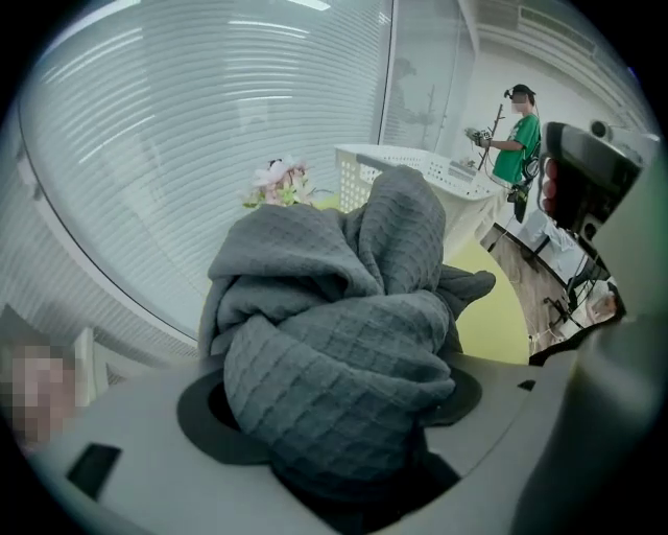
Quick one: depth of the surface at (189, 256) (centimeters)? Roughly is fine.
34 centimeters

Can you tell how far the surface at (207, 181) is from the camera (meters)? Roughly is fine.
0.28 meters

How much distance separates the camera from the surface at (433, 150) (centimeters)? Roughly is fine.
114 centimeters

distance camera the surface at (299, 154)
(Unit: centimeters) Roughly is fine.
42 centimeters

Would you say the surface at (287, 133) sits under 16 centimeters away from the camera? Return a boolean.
False

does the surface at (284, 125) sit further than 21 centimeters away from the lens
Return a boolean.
True

